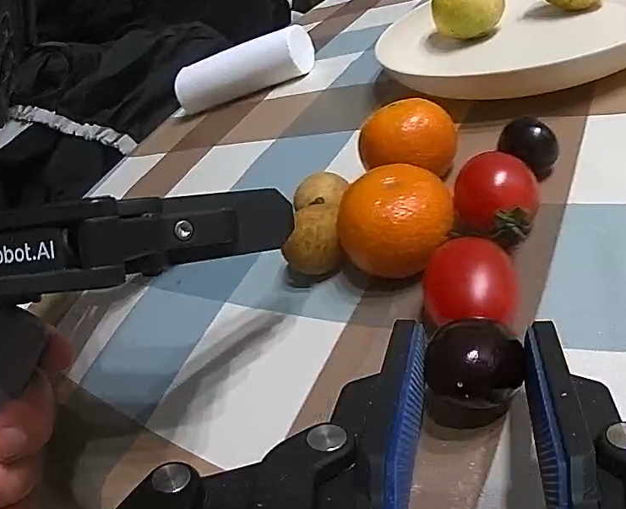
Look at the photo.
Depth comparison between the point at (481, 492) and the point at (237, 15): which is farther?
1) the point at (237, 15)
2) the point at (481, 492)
1
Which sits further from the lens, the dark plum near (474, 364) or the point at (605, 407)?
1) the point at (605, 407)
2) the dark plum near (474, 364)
2
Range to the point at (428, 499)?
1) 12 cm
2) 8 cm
1
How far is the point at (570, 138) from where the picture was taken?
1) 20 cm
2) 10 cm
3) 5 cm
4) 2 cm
1
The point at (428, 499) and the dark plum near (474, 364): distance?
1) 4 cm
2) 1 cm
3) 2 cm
1
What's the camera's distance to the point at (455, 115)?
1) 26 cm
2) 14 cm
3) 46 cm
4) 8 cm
1
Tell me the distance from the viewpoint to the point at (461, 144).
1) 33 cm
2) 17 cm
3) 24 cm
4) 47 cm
3
